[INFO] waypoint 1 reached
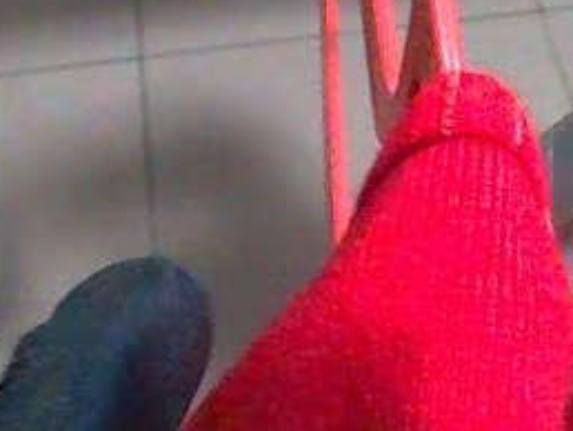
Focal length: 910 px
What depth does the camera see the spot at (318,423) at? about 8.6 cm
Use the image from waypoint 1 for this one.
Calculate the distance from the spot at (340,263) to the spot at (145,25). about 110.6 cm
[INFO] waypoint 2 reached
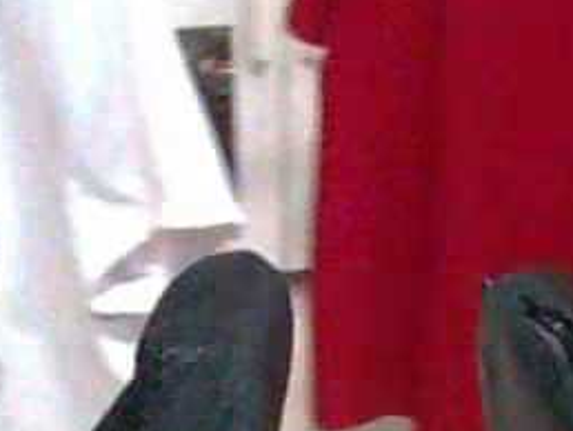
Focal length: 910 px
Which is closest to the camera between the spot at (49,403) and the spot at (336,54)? the spot at (49,403)
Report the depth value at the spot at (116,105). about 40.9 cm
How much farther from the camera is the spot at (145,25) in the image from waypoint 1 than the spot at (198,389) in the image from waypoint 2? 108.7 cm
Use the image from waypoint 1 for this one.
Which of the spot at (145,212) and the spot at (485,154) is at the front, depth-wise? the spot at (485,154)
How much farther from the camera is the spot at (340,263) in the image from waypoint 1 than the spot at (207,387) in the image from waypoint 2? 2.4 cm
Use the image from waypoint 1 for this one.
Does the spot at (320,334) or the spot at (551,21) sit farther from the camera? the spot at (551,21)
